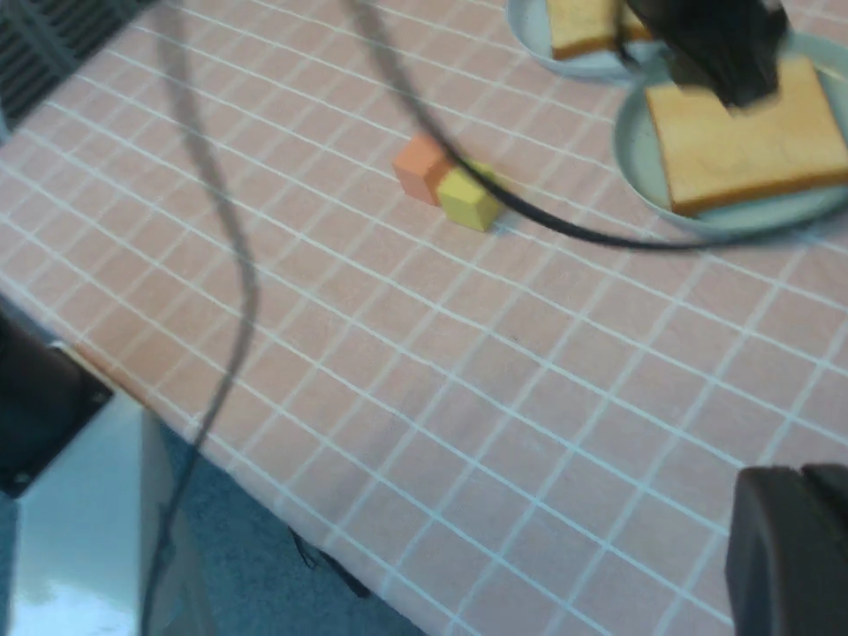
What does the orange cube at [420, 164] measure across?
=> approximately 4.1 cm
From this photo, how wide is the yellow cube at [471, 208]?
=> approximately 4.8 cm
